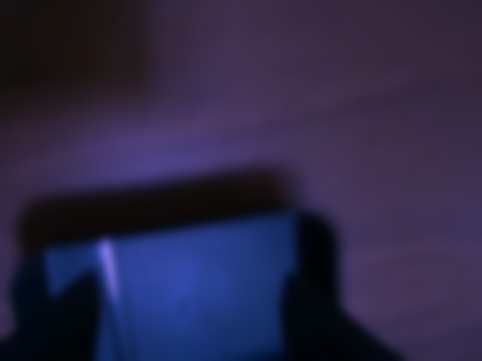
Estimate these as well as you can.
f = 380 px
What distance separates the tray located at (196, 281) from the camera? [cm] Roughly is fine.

25 cm

